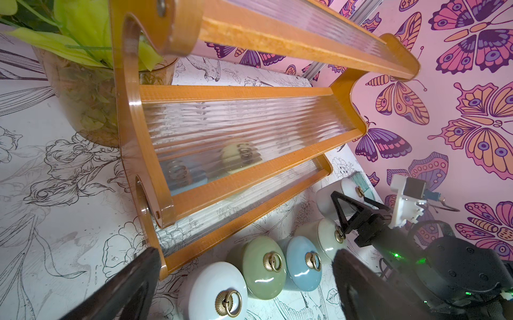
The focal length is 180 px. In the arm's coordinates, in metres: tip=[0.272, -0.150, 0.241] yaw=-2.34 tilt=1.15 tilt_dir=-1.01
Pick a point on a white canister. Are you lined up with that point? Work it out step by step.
White canister: at (212, 295)
Where the gripper would land if lowered straight down: (173, 280)
Error right in the picture ≈ 0.034 m
Error up in the picture ≈ -0.016 m
Picture right, in the arm's axes = (cos(yaw), sin(yaw)) = (cos(-2.34), sin(-2.34)) = (-0.696, -0.718)
Picture up, in the arm's axes = (-sin(yaw), cos(yaw)) = (0.718, -0.696)
Move = error right × picture right + error up × picture up = 0.034 × (-0.696, -0.718) + (-0.016) × (0.718, -0.696) = (-0.035, -0.013) m
Goal = tip + move = (0.272, -0.150) + (-0.035, -0.013) = (0.237, -0.163) m
Distance to move = √((-0.035)² + (-0.013)²) = 0.037 m
Lined up (within 0.02 m)? 0.037 ≥ 0.02, so no
